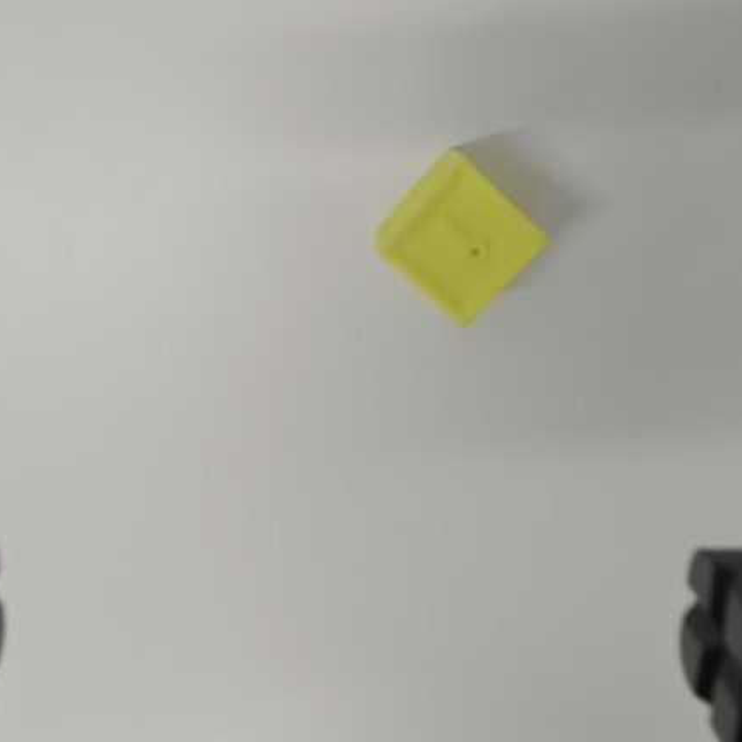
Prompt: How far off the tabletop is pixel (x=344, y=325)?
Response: It's 0.000 meters up.

